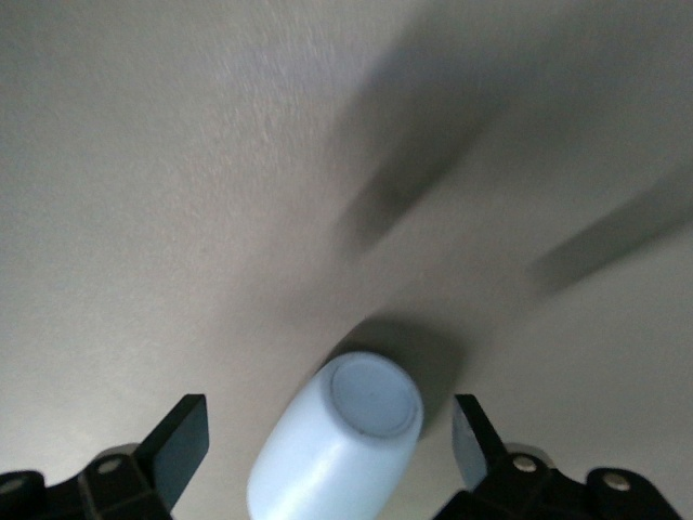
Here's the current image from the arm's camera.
The depth of the point at (4, 327) is 27.8 centimetres.
The point at (615, 482) has a depth from the camera of 9.5 centimetres.
Between the point at (123, 459) and the point at (316, 289), the one lying at greater depth is the point at (316, 289).
The point at (416, 363) sits 22.0 centimetres from the camera.
